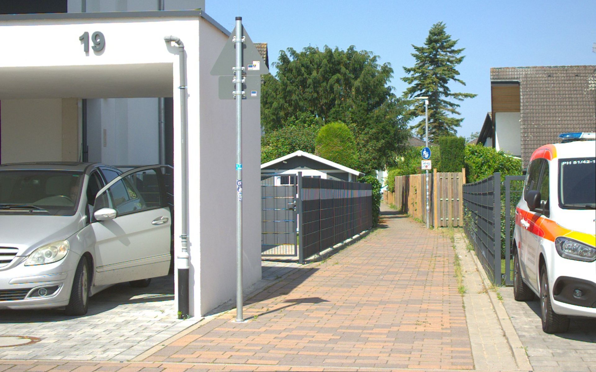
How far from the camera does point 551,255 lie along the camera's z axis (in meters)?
9.29

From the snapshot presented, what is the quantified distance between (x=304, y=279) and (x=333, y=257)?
16.8 ft

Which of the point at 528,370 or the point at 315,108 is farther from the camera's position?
the point at 315,108

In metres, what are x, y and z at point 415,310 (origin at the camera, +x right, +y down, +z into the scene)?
(1.32, 1.41, 11.74)

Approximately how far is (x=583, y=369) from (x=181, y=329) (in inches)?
151

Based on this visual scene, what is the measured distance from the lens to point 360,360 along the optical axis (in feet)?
26.6

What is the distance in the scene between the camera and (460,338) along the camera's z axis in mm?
9719

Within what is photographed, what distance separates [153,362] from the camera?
8.09 metres

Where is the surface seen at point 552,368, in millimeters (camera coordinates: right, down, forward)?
(1898, 1374, 7874)

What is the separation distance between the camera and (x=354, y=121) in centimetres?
4198

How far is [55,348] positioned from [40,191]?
4.45m

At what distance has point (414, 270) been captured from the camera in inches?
690

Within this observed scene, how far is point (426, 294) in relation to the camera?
13.6 meters

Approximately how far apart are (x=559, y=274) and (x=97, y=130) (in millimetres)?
9542

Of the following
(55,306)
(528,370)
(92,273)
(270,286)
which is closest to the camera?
(528,370)

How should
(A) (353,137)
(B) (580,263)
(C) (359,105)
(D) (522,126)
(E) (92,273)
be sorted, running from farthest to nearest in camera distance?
(D) (522,126)
(C) (359,105)
(A) (353,137)
(E) (92,273)
(B) (580,263)

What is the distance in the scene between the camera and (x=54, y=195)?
506 inches

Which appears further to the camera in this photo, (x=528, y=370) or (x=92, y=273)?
(x=92, y=273)

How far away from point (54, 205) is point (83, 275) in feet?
8.15

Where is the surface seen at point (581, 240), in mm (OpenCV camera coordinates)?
(2381, 483, 8862)

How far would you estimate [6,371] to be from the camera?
7712 millimetres

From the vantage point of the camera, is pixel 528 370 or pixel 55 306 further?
pixel 55 306

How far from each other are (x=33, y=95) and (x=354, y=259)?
7.54 metres
